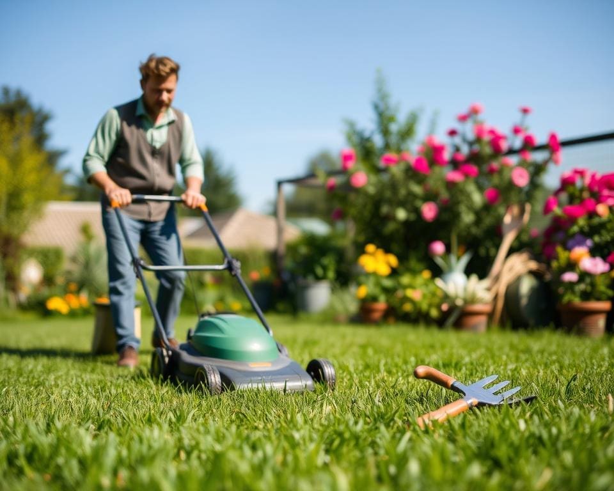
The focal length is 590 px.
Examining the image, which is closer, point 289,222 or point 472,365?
point 472,365

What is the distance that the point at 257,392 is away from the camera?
96.9 inches

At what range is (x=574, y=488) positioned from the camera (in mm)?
1312

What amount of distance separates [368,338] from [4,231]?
37.2 feet

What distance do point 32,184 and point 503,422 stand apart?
15.8m

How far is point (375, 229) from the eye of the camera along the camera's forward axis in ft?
24.1

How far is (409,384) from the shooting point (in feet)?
8.82

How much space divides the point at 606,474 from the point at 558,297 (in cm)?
427

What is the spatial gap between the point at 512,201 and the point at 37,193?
13.7 metres

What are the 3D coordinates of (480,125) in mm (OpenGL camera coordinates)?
(1902, 1314, -6504)

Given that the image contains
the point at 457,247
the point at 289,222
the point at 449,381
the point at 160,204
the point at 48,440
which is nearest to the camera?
the point at 48,440

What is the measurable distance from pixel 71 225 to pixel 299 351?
105ft

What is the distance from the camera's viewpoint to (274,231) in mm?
34500

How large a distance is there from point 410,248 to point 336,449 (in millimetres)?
5702

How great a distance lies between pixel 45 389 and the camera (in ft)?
9.20

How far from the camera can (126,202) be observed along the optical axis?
10.9 ft

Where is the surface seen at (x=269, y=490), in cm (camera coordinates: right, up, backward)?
(-8, -53, -130)

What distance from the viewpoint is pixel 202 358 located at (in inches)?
111

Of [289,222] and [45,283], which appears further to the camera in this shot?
[289,222]

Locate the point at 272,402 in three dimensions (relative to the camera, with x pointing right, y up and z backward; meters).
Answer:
(-0.13, -0.61, -2.30)

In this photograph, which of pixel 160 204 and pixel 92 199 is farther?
pixel 92 199

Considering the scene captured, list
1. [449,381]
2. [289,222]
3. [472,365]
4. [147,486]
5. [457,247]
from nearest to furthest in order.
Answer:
1. [147,486]
2. [449,381]
3. [472,365]
4. [457,247]
5. [289,222]

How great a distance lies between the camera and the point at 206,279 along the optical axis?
465 inches
